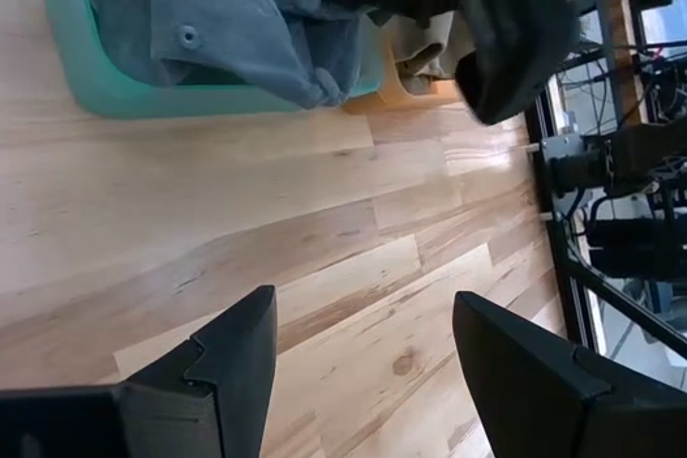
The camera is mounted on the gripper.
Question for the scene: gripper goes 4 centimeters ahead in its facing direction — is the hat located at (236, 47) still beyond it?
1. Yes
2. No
1
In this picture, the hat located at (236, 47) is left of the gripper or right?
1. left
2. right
1
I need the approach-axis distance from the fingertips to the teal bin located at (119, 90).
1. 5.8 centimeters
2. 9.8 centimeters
2
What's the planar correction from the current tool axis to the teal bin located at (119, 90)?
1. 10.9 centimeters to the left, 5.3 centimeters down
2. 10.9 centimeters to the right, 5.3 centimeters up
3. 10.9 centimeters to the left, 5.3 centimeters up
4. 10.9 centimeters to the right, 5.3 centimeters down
3
